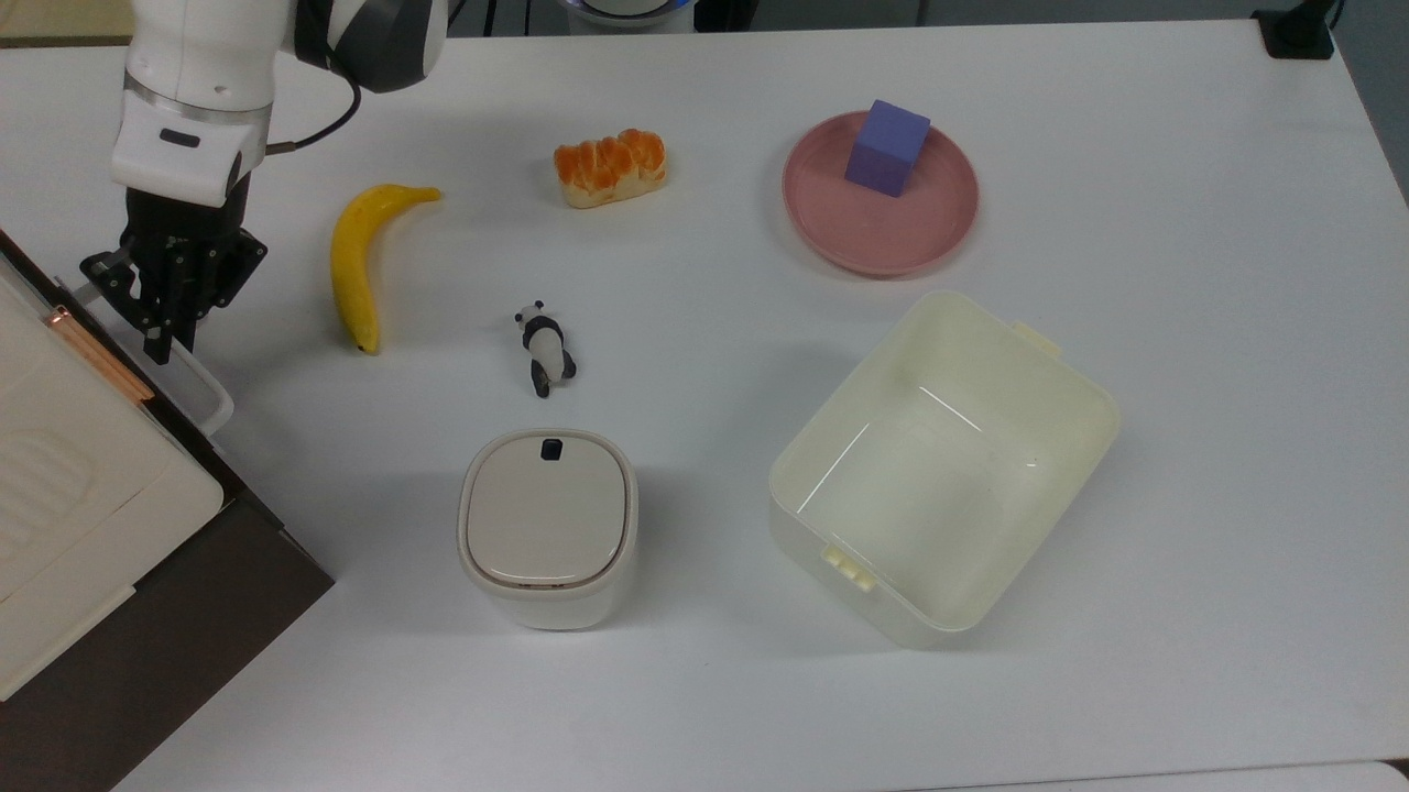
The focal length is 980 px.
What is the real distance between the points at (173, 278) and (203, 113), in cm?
14.3
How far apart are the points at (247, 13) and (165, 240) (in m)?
0.183
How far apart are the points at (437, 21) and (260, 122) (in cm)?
13.9
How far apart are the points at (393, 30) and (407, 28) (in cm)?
1.0
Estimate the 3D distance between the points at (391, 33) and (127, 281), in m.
0.248
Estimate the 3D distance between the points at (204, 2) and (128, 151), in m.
0.098
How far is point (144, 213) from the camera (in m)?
0.651
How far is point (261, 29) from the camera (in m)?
0.591
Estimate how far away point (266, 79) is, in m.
0.626
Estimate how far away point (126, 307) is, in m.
0.681
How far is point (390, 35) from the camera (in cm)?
65.9
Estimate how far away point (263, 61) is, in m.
0.611
